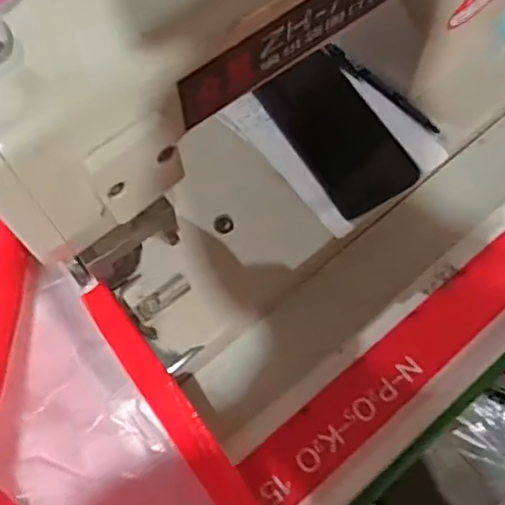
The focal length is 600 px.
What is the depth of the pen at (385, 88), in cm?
55.0
